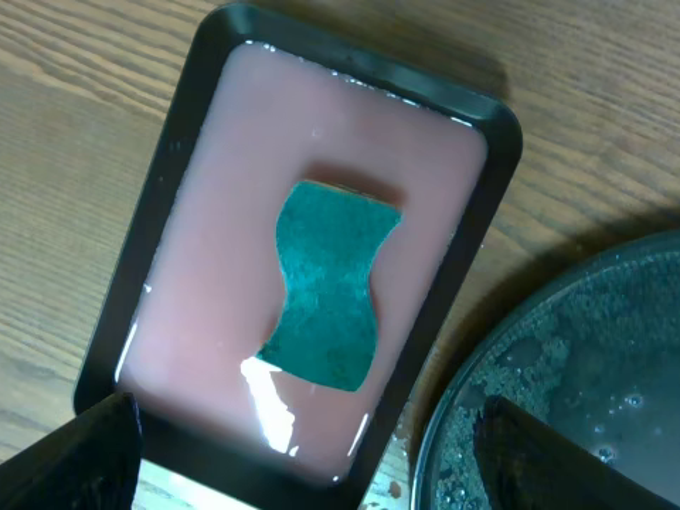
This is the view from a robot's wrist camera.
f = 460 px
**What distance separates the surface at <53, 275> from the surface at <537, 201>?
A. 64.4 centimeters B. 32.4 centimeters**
B.

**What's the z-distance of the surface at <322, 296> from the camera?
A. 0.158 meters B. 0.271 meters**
B.

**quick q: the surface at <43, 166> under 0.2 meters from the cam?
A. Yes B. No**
B.

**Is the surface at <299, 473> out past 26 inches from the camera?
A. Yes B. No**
B.

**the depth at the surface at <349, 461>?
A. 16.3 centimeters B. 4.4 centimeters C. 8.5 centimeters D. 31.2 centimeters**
D.

